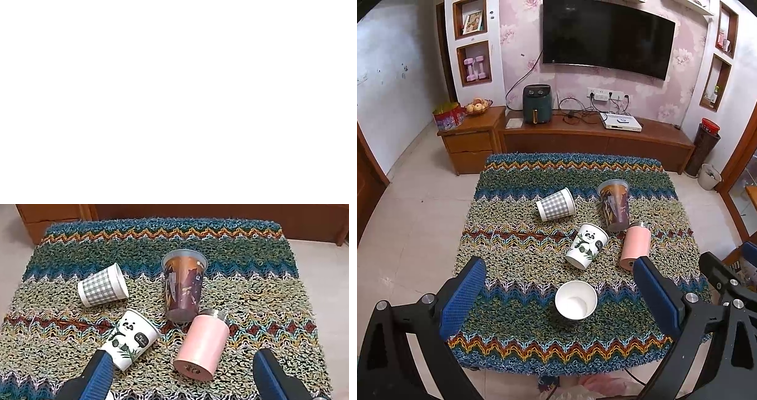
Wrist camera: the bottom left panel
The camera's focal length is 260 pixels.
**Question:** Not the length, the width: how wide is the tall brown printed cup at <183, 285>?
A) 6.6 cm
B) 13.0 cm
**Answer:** A

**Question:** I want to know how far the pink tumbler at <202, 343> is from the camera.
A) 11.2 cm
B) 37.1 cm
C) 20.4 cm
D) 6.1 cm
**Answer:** B

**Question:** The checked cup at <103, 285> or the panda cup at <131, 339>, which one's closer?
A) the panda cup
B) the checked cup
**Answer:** A

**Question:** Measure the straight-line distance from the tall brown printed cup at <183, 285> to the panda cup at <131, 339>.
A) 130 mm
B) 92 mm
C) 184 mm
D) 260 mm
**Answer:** A

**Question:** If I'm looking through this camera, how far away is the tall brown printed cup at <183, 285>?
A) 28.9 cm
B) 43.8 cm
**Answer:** B

